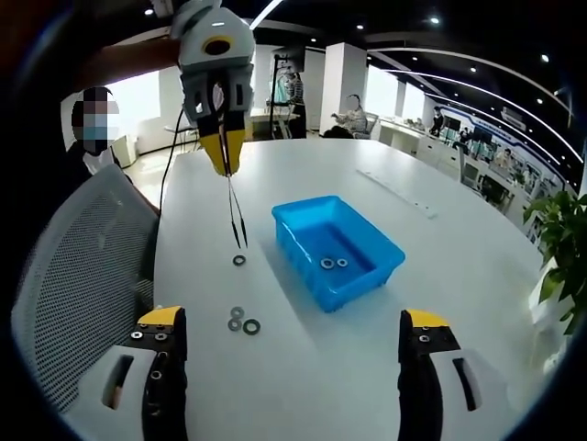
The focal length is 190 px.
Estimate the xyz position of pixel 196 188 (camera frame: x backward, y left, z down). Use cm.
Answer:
(-44.3, 24.8, -9.3)

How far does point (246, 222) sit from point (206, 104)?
0.720ft

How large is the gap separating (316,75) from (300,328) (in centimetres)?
502.0

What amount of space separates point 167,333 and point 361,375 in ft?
0.594

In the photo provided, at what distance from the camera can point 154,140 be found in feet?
10.759

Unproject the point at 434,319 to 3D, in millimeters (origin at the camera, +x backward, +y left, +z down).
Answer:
(-78, -78, 52)

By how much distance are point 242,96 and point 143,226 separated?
0.289 metres

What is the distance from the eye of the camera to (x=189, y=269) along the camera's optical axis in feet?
0.801

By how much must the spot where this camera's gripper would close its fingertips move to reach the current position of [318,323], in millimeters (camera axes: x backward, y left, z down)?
(-72, -23, 49)

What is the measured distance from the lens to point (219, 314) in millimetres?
196

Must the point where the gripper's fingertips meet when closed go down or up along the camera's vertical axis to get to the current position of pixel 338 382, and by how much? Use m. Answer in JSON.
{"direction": "down", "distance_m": 0.092}

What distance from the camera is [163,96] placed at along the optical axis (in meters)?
2.812

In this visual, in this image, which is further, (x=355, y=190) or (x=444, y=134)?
(x=444, y=134)

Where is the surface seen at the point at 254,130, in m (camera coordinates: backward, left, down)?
(-2.745, 0.628, -1.495)

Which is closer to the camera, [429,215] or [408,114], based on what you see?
[429,215]

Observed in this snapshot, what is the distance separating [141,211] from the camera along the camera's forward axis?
0.952 ft

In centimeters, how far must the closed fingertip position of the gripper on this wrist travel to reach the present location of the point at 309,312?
9.4

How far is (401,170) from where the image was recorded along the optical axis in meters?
0.668

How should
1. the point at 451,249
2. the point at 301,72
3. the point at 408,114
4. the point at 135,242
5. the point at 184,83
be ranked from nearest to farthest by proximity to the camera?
the point at 184,83 → the point at 135,242 → the point at 451,249 → the point at 301,72 → the point at 408,114

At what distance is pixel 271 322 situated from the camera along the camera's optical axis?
0.645ft

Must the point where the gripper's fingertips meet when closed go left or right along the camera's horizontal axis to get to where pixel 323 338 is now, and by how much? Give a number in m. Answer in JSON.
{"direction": "right", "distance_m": 0.027}

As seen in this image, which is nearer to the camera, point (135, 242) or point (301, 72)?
point (135, 242)

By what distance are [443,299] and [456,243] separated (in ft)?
0.627

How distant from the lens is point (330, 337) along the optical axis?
0.603 ft

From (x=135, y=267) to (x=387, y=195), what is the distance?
57.6 cm

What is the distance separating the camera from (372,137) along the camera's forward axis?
295.3cm

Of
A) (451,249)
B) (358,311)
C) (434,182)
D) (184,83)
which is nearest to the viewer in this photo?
(184,83)
